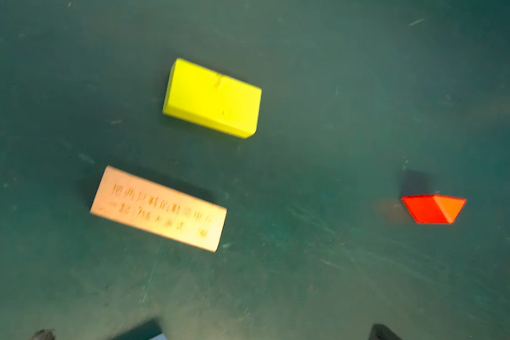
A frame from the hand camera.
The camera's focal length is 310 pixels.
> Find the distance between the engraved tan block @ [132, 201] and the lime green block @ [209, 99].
I get 7.0 centimetres.
